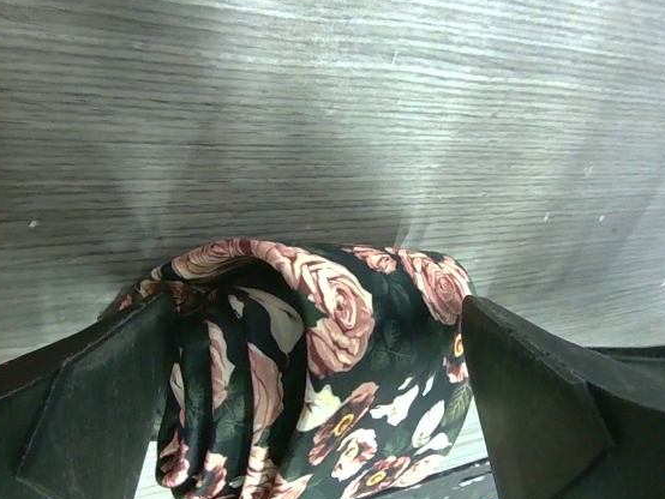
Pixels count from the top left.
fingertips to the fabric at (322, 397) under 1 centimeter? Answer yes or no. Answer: No.
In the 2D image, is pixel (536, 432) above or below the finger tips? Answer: Below.
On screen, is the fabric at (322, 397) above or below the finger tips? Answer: Below.
